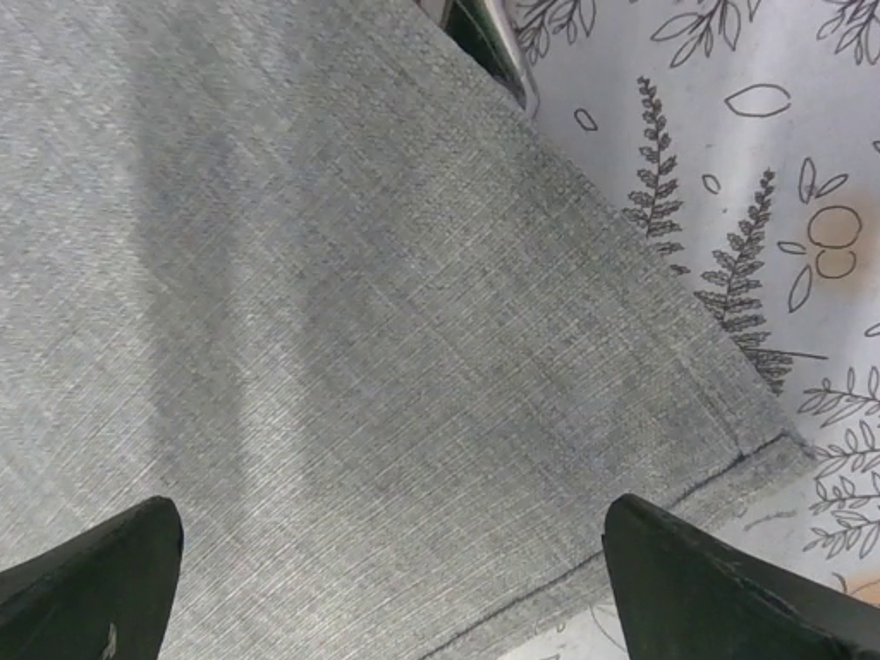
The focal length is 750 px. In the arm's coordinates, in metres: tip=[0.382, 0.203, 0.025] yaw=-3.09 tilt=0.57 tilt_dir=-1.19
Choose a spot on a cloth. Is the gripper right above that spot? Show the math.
Cloth: pixel (107, 253)
Going straight down, the gripper lands at: (411, 472)
Offset right in the image ≈ -0.068 m
Offset up in the image ≈ 0.048 m
Image right, in the arm's axes = (cos(yaw), sin(yaw)) = (cos(-3.09), sin(-3.09)) = (-0.999, -0.052)
Image up, in the arm's axes = (-sin(yaw), cos(yaw)) = (0.052, -0.999)
Move = offset right × image right + offset up × image up = -0.068 × (-0.999, -0.052) + 0.048 × (0.052, -0.999) = (0.070, -0.044) m
Target = tip + move = (0.382, 0.203) + (0.070, -0.044) = (0.452, 0.159) m
Length of the move = √(0.070² + (-0.044)²) = 0.083 m
Lined up (within 0.02 m)? 0.083 ≥ 0.02, so no
